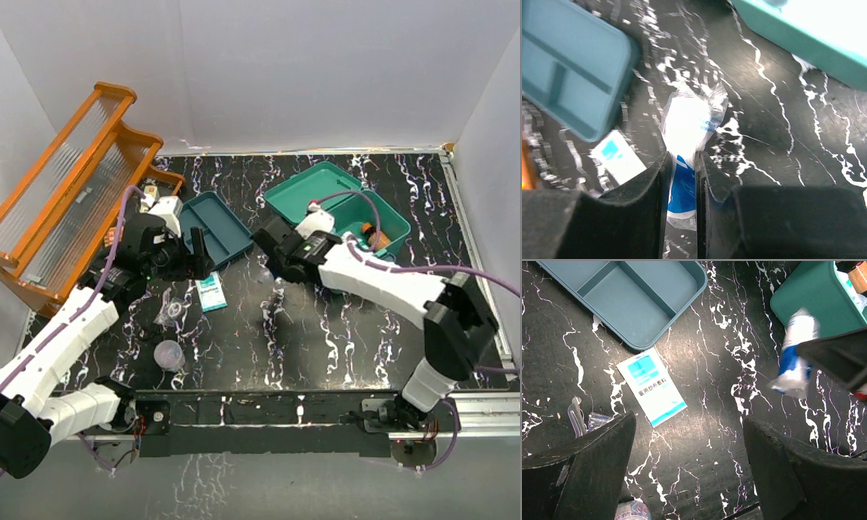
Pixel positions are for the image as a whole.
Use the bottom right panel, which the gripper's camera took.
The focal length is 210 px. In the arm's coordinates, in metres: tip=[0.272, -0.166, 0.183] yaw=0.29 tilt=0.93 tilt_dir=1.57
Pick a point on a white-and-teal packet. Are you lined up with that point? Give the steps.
White-and-teal packet: at (651, 388)
Spot straight below the gripper: (649, 405)
Gap right in the picture ≈ 0.003 m
Gap up in the picture ≈ 0.024 m
Picture right, in the arm's axes = (cos(yaw), sin(yaw)) = (cos(0.29), sin(0.29)) = (0.958, 0.286)
Picture up, in the arm's axes = (-sin(yaw), cos(yaw)) = (-0.286, 0.958)
Move = gap right × picture right + gap up × picture up = 0.003 × (0.958, 0.286) + 0.024 × (-0.286, 0.958) = (-0.004, 0.024) m
New position = tip + move = (0.272, -0.166) + (-0.004, 0.024) = (0.268, -0.142) m
Length of the move = √((-0.004)² + 0.024²) = 0.024 m
Lined up (within 0.02 m)? 0.024 ≥ 0.02, so no
